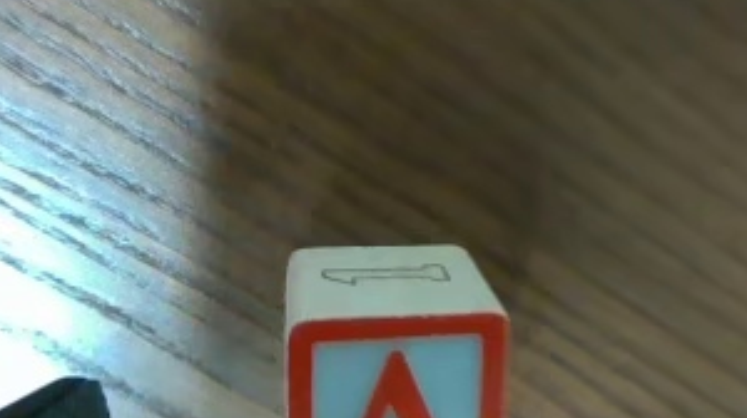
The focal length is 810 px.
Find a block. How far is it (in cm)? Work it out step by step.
Pixel: (397, 312)
Endpoints: (287, 384), (504, 384)
Span in pixels = 504 - 287 = 217 px
Real span ≈ 2.9 cm
Distance = focal length * real span / span in pixels = 810 * 2.9 / 217 = 10.8 cm
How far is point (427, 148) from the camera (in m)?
0.137
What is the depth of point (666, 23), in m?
0.143
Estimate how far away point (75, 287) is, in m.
0.128
